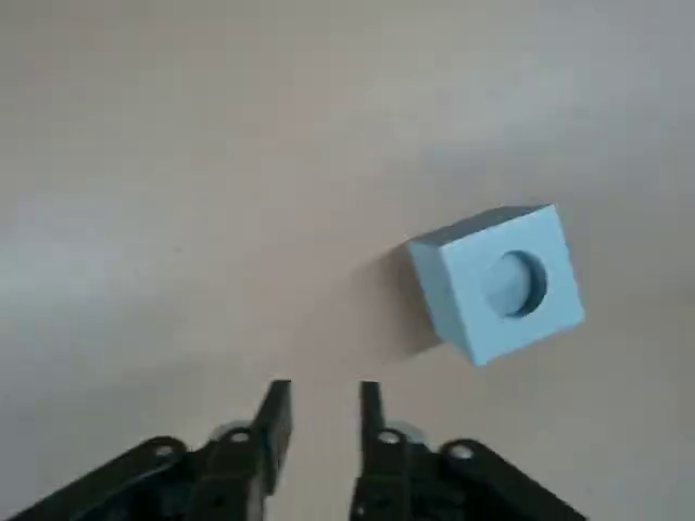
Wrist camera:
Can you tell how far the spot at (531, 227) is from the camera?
approx. 30cm
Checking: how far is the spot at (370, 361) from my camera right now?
approx. 38cm
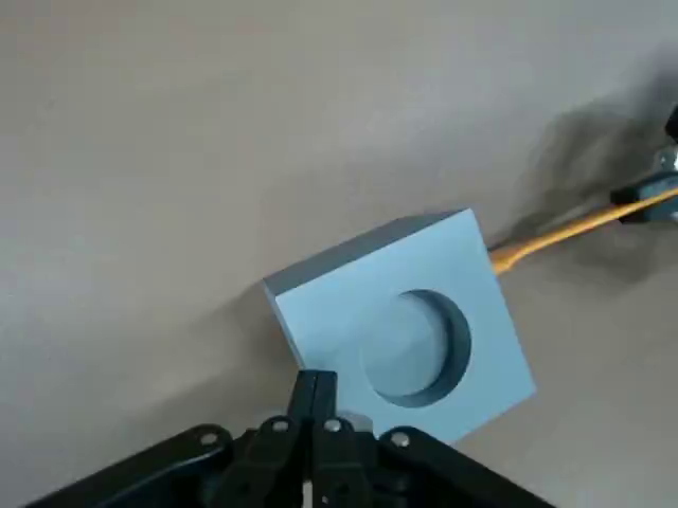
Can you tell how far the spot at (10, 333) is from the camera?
approx. 20cm
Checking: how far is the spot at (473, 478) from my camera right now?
approx. 9cm
